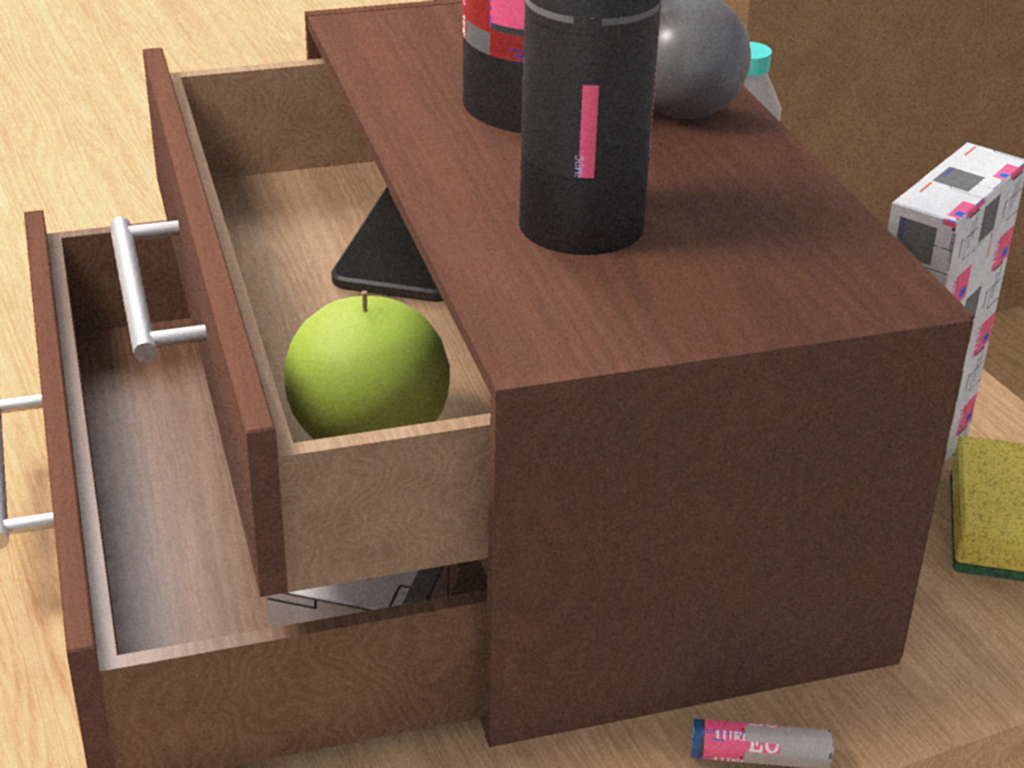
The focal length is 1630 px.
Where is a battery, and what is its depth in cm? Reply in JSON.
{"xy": [761, 744], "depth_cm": 75.8}
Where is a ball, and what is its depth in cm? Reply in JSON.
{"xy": [699, 58], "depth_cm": 83.6}
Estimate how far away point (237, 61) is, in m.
1.45
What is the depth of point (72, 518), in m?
0.76
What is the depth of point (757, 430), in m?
0.71
